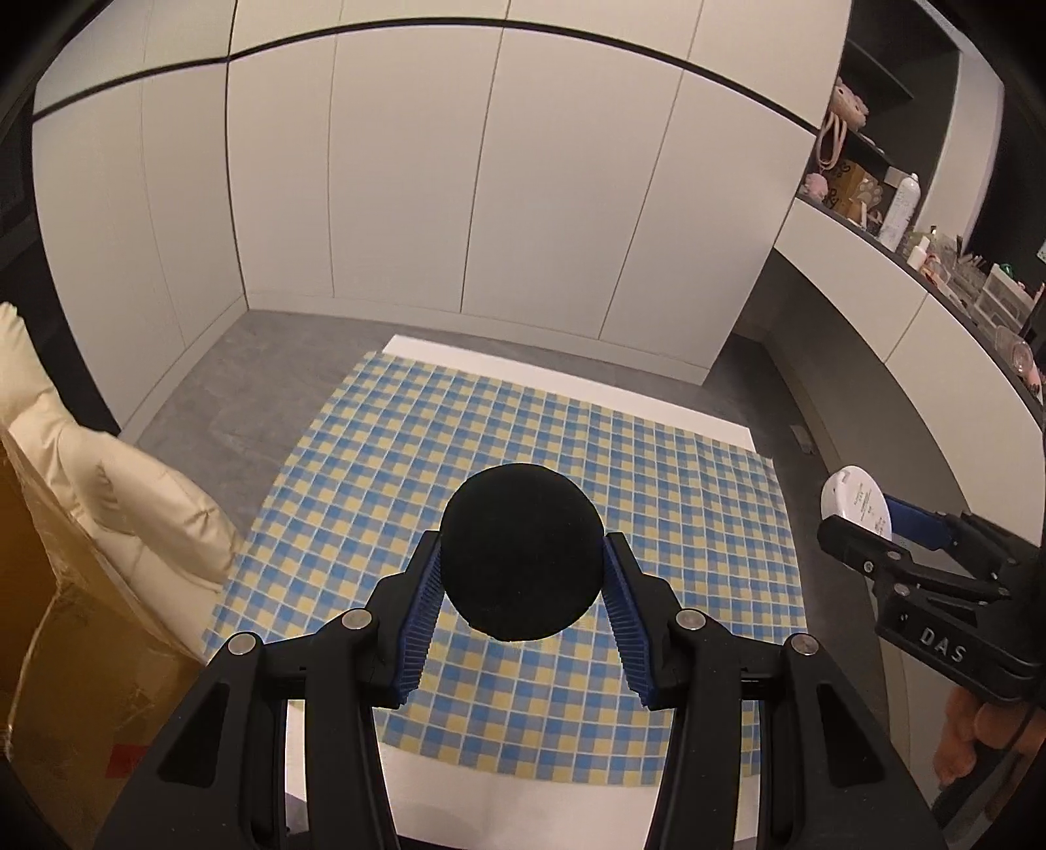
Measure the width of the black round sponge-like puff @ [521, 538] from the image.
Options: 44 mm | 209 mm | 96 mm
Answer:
44 mm
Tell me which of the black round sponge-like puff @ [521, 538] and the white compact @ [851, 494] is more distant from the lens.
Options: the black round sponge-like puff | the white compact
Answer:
the white compact
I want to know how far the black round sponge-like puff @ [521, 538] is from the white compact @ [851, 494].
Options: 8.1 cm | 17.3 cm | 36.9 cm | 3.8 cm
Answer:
17.3 cm
